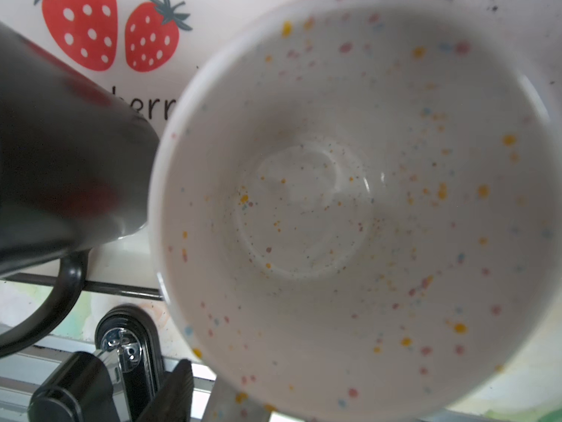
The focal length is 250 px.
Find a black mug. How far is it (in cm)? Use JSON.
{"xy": [25, 154], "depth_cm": 6.5}
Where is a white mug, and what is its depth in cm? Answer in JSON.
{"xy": [364, 188], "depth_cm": 12.4}
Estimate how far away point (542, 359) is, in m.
0.154
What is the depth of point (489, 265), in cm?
6.4
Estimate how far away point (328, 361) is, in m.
0.076
